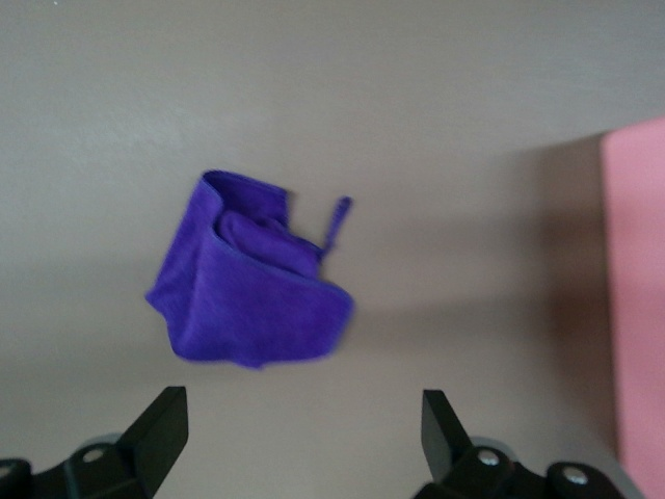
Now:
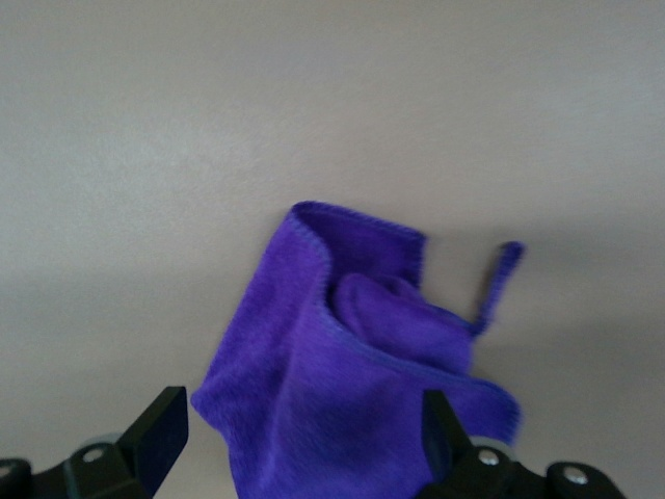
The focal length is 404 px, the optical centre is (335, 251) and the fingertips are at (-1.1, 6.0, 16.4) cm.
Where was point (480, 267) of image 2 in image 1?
[326, 212]
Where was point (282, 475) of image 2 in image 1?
[196, 332]
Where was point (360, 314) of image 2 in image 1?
[235, 235]
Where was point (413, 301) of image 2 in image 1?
[277, 232]
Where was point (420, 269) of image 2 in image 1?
[286, 213]
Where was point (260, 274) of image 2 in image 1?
[186, 216]
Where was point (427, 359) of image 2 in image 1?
[285, 266]
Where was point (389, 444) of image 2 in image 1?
[260, 316]
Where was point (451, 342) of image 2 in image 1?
[301, 257]
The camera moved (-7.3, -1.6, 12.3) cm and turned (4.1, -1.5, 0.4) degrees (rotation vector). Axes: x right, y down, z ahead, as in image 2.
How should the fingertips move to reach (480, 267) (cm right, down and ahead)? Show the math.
Same point in image 1: (326, 212)
Lens distortion: small
With the camera's turn undone = (326, 212) rotated by (-4.1, 1.5, -0.4) degrees = (336, 241)
Shift in x = 336 − 480 = -144 px
Pixels from centre = 336 − 335 = 1 px
Depth = (focal length × move right − pixels from centre × move ahead) / shift = (404 × (-7.3) − 1 × 12.3) / (-144) = (-2949.2 − 12.3) / (-144) = -2961.5 / (-144) = 20.6 cm
Right of the camera = (x − centre x) × depth / focal length = (480 − 335) × 20.6 / 404 = 7.4 cm
Down from the camera = (y − centre y) × depth / focal length = (267 − 251) × 20.6 / 404 = 0.8 cm
From the fingertips = (right, down, depth) − fingertips = (7.4, 0.8, 20.6) − (-1.1, 6.0, 16.4) = (8.5, -5.2, 4.2) cm
Between the fingers? no
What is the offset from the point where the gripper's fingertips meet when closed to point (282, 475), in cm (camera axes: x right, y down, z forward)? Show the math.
Same point in image 1: (196, 332)
Lens distortion: small
With the camera's turn undone = (196, 332) rotated by (-4.1, 1.5, -0.4) degrees = (206, 363)
Shift in y = 363 − 475 = -112 px
Pixels from centre = 363 − 251 = 112 px
Depth = (focal length × move down − pixels from centre × move ahead) / shift = (404 × (-1.6) − 112 × 12.3) / (-112) = (-646.4 − 1377.6) / (-112) = -2024 / (-112) = 18.1 cm
Right of the camera ≈ -2.4 cm
Down from the camera ≈ 10.2 cm
From the fingertips = (right, down, depth) − fingertips = (-2.4, 10.2, 18.1) − (-1.1, 6.0, 16.4) = (-1.3, 4.2, 1.7) cm
Between the fingers? no
